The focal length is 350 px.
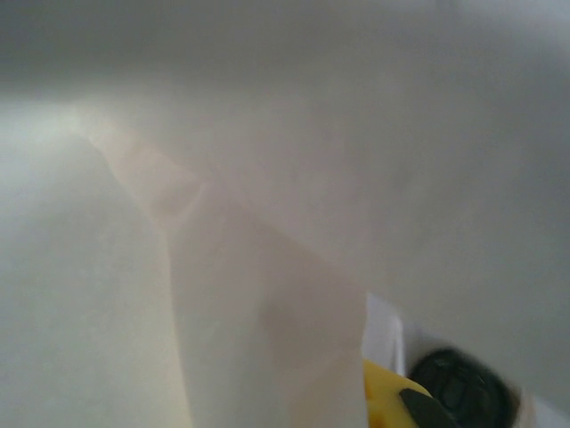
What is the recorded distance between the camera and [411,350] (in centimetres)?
34.7

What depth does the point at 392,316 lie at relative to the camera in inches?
12.94

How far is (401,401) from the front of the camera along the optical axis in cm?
6.0

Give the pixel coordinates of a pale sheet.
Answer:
(267, 339)

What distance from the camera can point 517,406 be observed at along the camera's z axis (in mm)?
305
